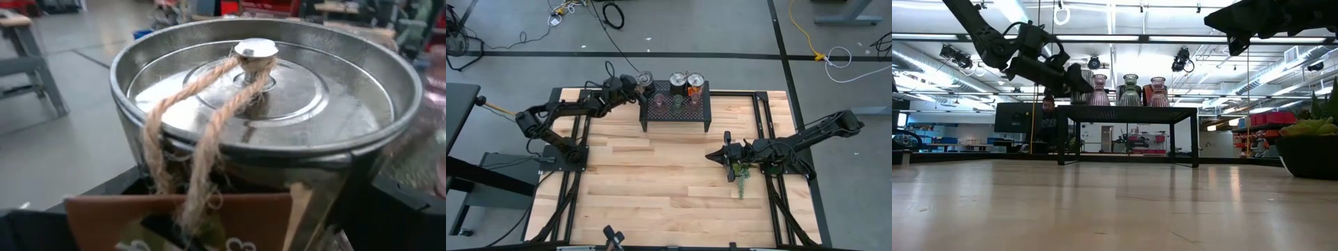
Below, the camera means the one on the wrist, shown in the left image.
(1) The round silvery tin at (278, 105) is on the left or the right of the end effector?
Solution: Right
